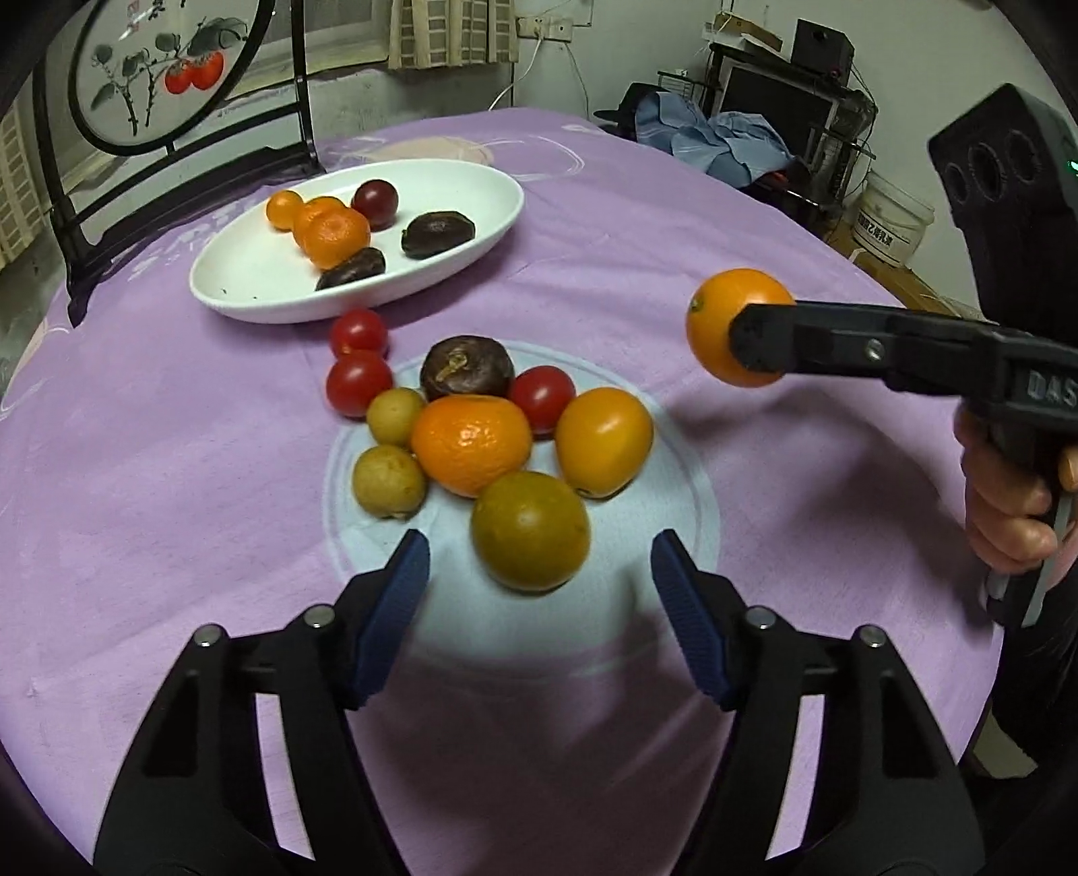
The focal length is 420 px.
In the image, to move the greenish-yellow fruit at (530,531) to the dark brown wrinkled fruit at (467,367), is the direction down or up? up
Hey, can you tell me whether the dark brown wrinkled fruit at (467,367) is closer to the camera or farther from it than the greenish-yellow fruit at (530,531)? farther
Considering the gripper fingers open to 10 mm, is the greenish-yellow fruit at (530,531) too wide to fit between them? yep
